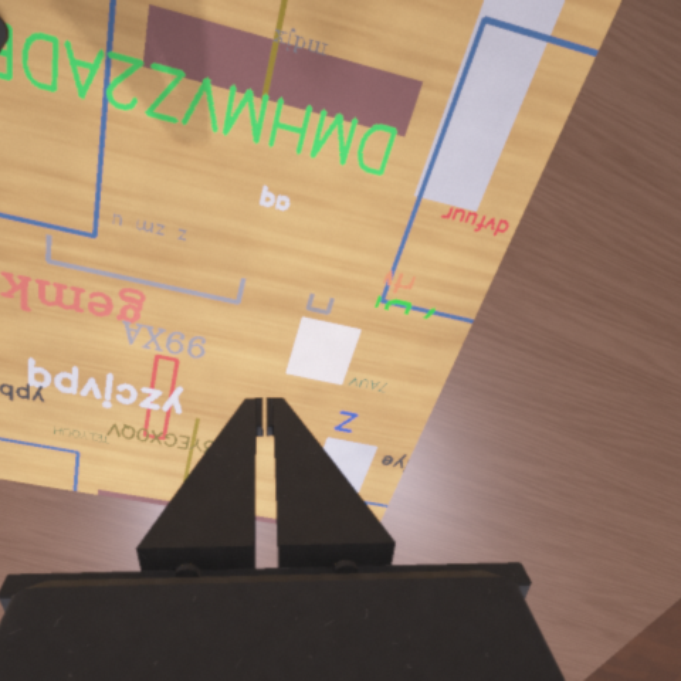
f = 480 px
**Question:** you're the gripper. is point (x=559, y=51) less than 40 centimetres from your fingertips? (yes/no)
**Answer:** Yes.

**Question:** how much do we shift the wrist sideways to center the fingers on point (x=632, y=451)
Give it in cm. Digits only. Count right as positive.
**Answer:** 23.2

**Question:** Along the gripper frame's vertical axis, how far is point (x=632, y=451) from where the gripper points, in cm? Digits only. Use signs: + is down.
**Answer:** 10.3

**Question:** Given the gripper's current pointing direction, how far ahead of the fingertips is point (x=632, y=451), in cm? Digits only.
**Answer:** 8.1

